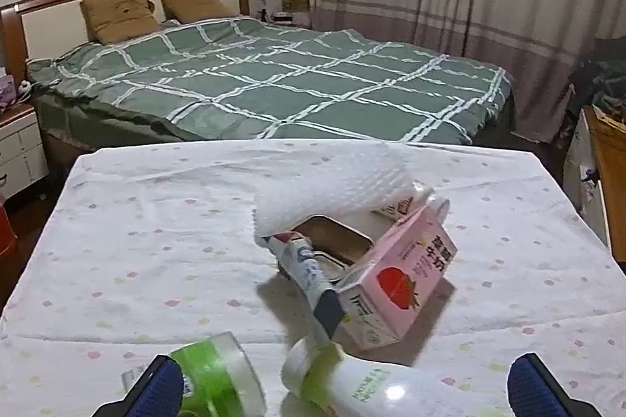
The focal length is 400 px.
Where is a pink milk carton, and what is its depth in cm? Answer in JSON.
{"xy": [396, 284], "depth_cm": 26.5}
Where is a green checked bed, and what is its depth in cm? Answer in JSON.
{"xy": [279, 82], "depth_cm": 136.0}
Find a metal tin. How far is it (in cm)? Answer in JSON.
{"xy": [338, 238], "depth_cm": 34.6}
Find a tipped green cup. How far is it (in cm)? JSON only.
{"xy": [214, 389], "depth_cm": 19.0}
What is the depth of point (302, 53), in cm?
178.5
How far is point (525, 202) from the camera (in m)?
0.46
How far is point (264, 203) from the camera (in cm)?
37.1
